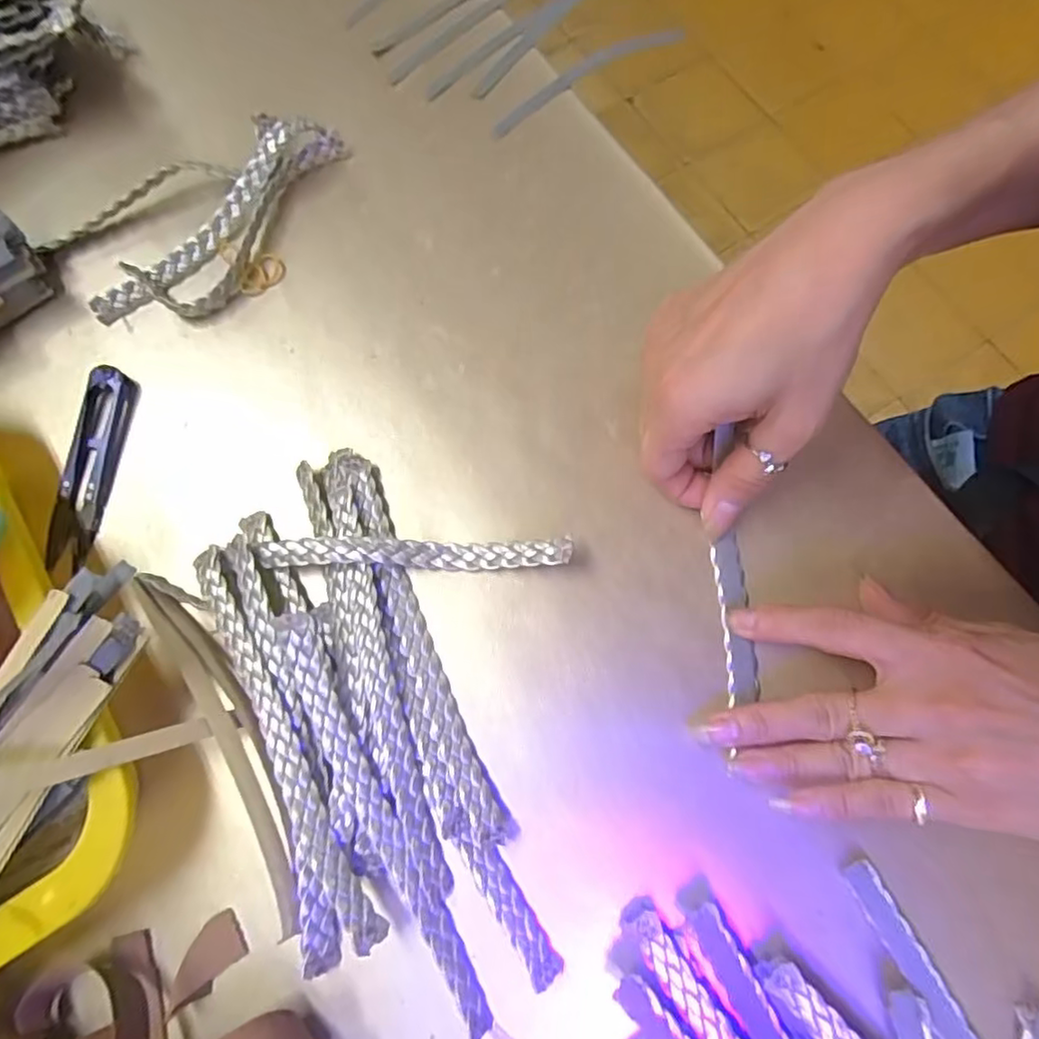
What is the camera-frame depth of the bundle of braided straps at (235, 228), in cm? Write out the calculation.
Opposite edges: (299, 118), (109, 325)
True size parallel to the image plane ≈ 14.6 cm
Size in pixels = √((299 - 109)² + (325 - 118)²) = 281 px
Focal length ≈ 640 px
Distance = focal length × true size / size in pixels = 640 × 14.6 / 281 = 33.3 cm
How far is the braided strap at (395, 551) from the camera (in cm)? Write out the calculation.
Opposite edges: (254, 553), (573, 555)
True size parallel to the image plane ≈ 14.1 cm
Size in pixels = √((573 - 254)² + (555 - 553)²) = 319 px
Distance = focal length × true size / size in pixels = 640 × 14.1 / 319 = 28.3 cm
